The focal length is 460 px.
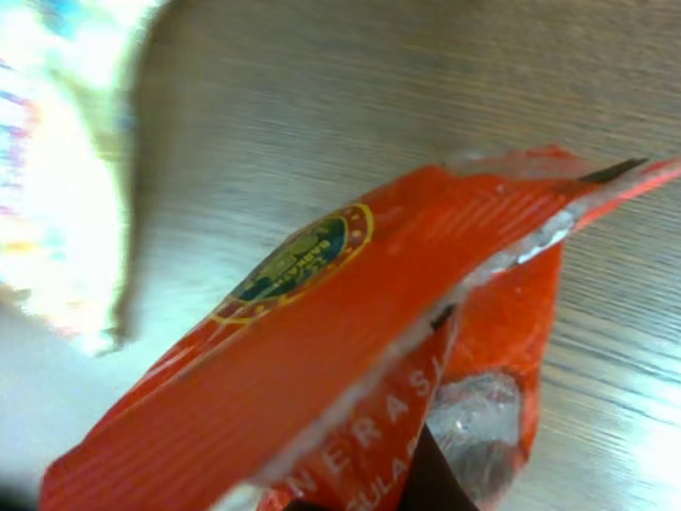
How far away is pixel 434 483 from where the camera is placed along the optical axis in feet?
0.198

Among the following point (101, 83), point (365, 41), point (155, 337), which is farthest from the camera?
point (155, 337)

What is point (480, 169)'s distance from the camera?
16.7cm

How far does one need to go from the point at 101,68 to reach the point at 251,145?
6.4 cm

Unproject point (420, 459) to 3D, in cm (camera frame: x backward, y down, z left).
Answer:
(-6.6, 3.0, -1.2)

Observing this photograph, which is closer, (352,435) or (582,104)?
(352,435)

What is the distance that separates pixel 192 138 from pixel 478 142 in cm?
12.8

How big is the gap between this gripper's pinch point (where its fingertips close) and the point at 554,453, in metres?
0.149

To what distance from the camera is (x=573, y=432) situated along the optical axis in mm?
193

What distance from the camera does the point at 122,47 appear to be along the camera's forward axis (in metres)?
0.186

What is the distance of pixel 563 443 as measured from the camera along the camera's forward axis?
19.7 cm

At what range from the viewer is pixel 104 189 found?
8.82 inches

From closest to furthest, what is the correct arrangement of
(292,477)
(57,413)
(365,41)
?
1. (292,477)
2. (365,41)
3. (57,413)

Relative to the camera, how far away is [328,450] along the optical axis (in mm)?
62

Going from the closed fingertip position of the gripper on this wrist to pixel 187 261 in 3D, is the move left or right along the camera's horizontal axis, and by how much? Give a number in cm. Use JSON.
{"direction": "left", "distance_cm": 8.6}

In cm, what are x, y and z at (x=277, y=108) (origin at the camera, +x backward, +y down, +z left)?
(-19.2, -6.1, 2.5)

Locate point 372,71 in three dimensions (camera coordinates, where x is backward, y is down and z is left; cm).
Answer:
(-17.1, -6.9, -1.2)

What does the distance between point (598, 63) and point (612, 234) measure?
2.34 inches

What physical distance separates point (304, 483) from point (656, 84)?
0.155 meters

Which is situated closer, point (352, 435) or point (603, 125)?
point (352, 435)

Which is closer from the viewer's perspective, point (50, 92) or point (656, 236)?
point (656, 236)

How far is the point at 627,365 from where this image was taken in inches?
6.80

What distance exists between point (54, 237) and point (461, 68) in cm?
21.1

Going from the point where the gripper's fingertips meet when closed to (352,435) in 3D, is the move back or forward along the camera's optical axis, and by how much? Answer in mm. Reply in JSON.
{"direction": "back", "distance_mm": 30}

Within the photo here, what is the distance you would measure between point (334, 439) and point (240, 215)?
169 millimetres

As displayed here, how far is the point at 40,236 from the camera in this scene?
0.243m

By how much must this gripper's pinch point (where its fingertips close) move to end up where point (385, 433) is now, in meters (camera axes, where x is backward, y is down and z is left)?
(0.028, -0.009, 0.002)
